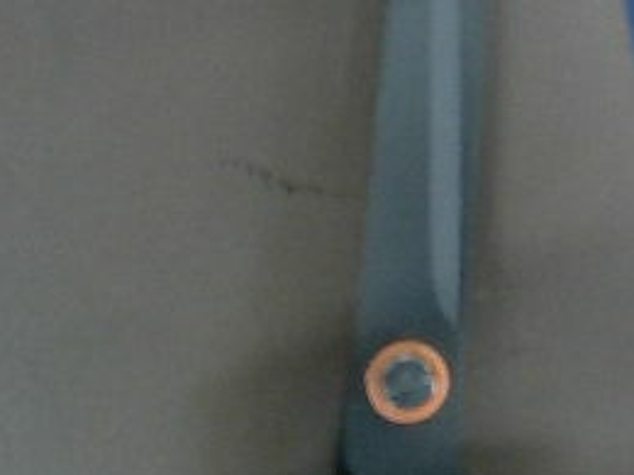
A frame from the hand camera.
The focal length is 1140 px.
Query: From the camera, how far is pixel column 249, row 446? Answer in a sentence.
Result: The photo places pixel column 249, row 446 at a depth of 15.3 cm.
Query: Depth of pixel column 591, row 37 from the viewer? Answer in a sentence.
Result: The photo places pixel column 591, row 37 at a depth of 14.6 cm.
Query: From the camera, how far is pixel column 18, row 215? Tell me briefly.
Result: The depth of pixel column 18, row 215 is 14.8 cm.
